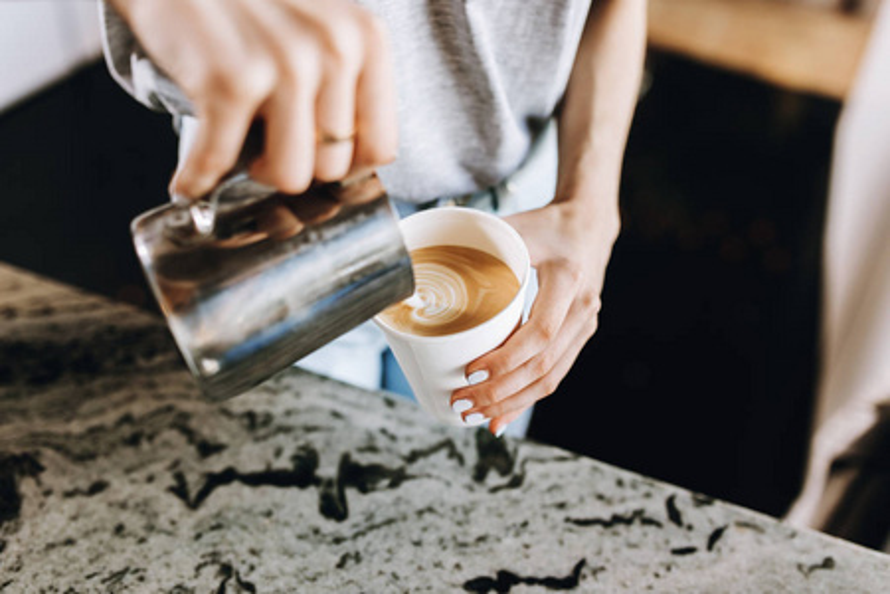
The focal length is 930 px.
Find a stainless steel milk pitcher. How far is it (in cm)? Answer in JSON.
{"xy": [269, 274], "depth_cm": 36.1}
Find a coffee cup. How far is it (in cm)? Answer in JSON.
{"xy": [451, 331], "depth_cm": 45.8}
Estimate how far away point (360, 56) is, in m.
0.344
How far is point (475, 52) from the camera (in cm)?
52.1
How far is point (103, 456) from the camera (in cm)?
47.9
